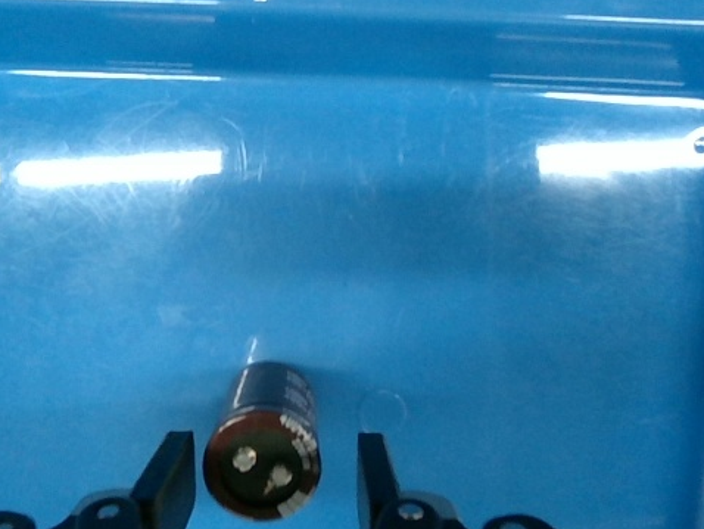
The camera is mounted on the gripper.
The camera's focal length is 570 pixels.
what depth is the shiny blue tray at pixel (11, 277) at 17.6 cm
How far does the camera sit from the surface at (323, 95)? 17.9 cm
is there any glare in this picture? yes, bright light reflections
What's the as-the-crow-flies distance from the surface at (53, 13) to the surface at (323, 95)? 8.0 cm
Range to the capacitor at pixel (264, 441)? 14.0 cm
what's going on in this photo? a dark cylindrical capacitor with two metal terminals sits on a shiny, scratched blue surface between two black gripper fingers.
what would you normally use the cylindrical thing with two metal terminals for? storing electrical charge in a circuit
